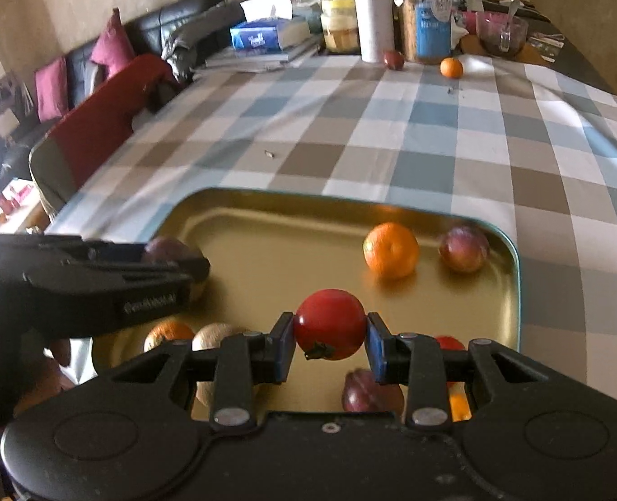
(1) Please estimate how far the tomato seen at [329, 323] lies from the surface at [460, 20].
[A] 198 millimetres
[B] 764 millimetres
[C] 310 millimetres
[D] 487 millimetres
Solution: [B] 764 millimetres
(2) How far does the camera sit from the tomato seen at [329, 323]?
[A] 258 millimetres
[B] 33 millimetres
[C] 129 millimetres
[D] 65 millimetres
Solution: [C] 129 millimetres
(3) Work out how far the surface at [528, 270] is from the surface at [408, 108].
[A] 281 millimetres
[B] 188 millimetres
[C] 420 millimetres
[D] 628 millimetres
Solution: [A] 281 millimetres
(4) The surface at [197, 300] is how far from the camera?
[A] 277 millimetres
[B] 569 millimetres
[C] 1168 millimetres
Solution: [A] 277 millimetres
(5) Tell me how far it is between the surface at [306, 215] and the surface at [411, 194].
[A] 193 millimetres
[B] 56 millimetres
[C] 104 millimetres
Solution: [C] 104 millimetres
